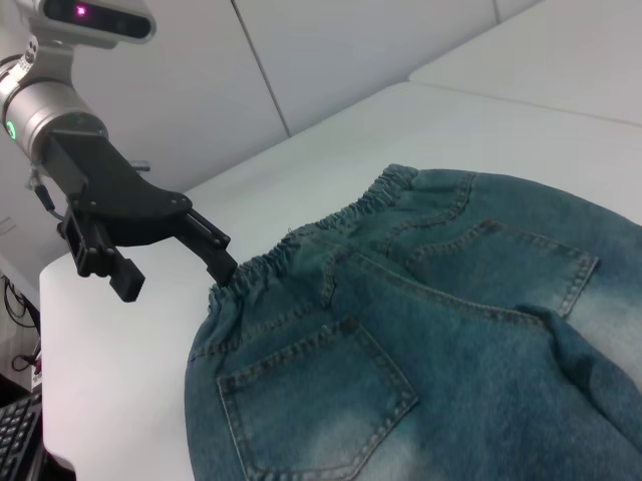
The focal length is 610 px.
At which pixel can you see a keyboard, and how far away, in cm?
(15, 441), 51.6 cm

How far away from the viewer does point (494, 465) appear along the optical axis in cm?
32.4

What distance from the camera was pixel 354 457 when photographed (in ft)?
1.20

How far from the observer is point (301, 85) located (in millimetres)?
938

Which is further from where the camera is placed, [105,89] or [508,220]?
[105,89]

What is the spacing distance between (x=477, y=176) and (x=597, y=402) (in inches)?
11.25

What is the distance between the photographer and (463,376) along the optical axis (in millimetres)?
377

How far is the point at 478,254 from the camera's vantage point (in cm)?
48.2

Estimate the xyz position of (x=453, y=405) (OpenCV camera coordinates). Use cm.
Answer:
(7.5, 9.8, 36.5)

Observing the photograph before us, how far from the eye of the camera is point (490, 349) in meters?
0.38

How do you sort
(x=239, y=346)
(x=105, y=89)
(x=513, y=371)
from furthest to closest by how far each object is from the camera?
(x=105, y=89) > (x=239, y=346) > (x=513, y=371)

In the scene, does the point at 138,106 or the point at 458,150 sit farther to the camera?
the point at 138,106

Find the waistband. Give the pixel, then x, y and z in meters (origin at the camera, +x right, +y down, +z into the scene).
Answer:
[331,224], at (0.004, -0.017, 0.599)

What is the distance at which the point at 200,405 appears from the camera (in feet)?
1.47

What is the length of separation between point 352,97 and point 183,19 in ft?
0.94

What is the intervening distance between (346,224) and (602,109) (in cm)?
29.7

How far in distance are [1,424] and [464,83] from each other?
0.70 metres

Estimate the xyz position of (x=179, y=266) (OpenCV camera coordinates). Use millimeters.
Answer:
(-172, 28, 706)

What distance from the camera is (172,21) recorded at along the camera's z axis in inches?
32.89
